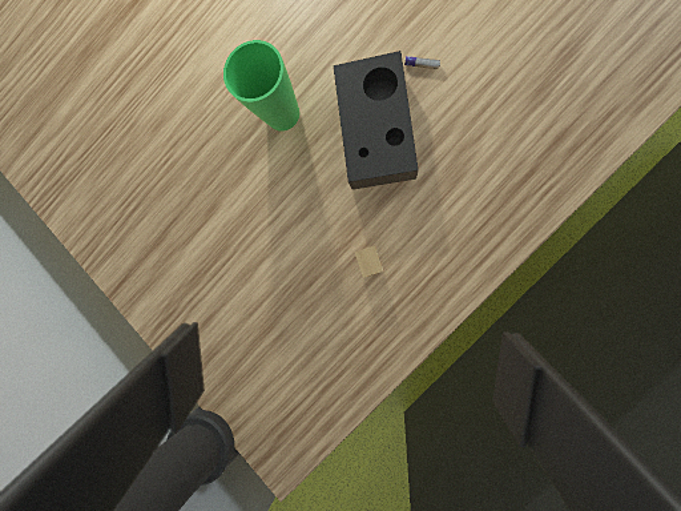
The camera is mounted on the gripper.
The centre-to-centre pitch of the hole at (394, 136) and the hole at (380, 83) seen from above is 0.069 metres.
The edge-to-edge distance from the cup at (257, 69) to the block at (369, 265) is 0.192 metres.
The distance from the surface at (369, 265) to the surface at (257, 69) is 0.275 metres.
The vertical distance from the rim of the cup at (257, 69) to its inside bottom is 0.100 metres.
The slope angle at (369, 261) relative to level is 0°.
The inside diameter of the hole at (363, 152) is 0.013 metres.
